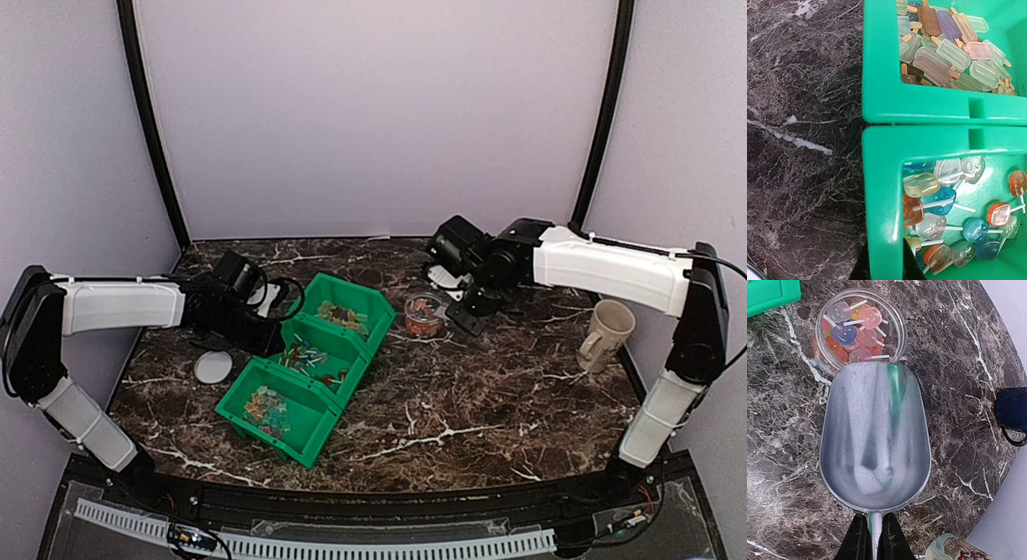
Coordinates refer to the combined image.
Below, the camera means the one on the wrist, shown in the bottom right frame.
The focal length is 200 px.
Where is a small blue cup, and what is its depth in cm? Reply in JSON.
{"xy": [1022, 409], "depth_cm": 27.9}
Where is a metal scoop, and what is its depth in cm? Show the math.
Pixel: (874, 437)
Edge pixels: (820, 460), (930, 460)
Size in the image = 930 - 820 = 110 px
Physical size ≈ 5.7 cm
Depth = focal length × physical size / size in the image = 200 × 5.7 / 110 = 10.4 cm
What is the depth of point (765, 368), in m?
0.182
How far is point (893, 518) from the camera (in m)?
0.085
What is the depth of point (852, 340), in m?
0.172
